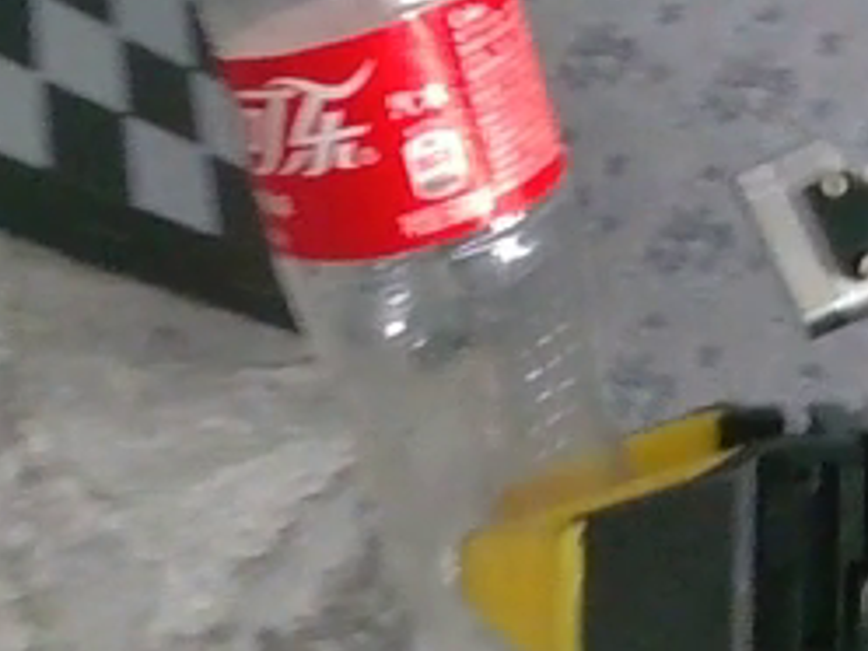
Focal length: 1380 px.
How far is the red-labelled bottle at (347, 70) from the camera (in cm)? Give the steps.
Real span ≈ 6.1 cm
Endpoints: (240, 103), (525, 17)
Span in the image = √((525 − 240)² + (103 − 17)²) = 298 px
Distance = focal length × real span / span in the image = 1380 × 6.1 / 298 = 28.2 cm
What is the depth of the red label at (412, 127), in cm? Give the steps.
Real span ≈ 6.3 cm
Endpoints: (254, 177), (545, 87)
Span in the image = √((545 − 254)² + (177 − 87)²) = 305 px
Distance = focal length × real span / span in the image = 1380 × 6.3 / 305 = 28.5 cm
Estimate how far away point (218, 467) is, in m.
0.522
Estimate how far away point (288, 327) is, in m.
0.593
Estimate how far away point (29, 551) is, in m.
0.437
